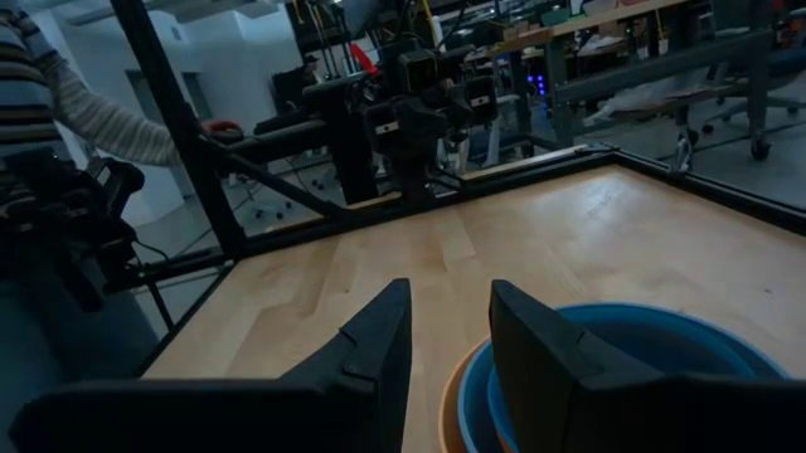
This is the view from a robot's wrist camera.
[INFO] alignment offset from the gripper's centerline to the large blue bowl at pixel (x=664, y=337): 5.6in right, 3.5in down
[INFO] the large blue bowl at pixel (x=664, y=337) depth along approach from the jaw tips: 4.2in
